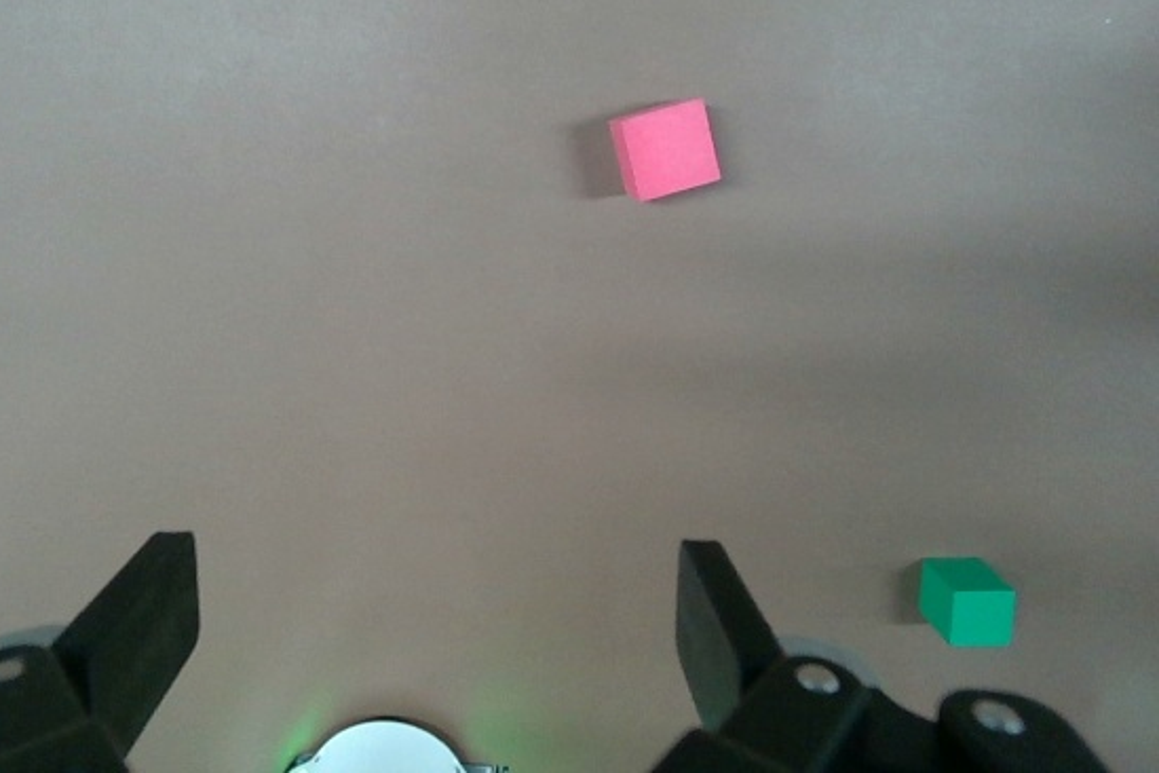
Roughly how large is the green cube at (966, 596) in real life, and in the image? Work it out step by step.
Physical span ≈ 6.9 cm
Edges: (966, 558), (966, 645)
Span in the image = 645 - 558 = 87 px
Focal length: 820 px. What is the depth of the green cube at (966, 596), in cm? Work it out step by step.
Distance = focal length · physical span / span in the image = 820 · 6.9 / 87 = 65.0 cm
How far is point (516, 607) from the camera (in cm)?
70.8
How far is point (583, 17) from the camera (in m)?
0.614
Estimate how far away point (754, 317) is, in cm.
65.7
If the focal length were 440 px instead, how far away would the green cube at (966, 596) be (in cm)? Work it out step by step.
Distance = focal length · physical span / span in the image = 440 · 6.9 / 87 = 34.9 cm
